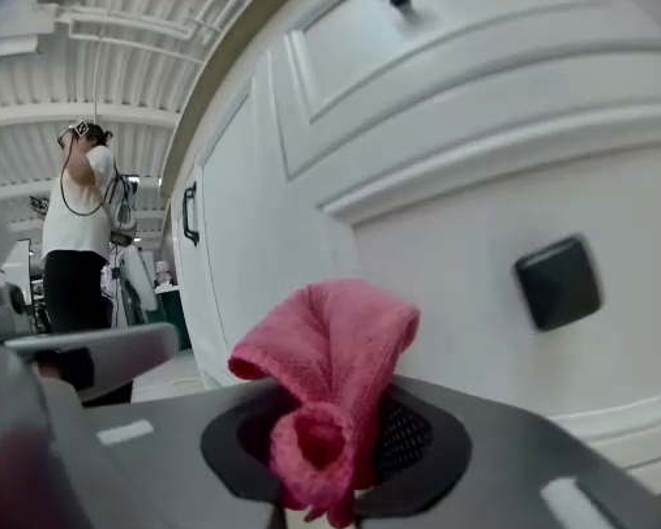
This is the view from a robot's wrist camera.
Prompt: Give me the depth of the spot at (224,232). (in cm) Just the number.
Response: 25.1

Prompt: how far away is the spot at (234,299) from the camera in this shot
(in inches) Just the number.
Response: 9.8

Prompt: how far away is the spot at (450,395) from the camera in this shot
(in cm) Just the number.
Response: 6.3

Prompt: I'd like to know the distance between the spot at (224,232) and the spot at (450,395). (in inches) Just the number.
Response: 11.3

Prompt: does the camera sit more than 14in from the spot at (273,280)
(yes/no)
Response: No

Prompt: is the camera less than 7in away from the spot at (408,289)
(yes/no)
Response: Yes

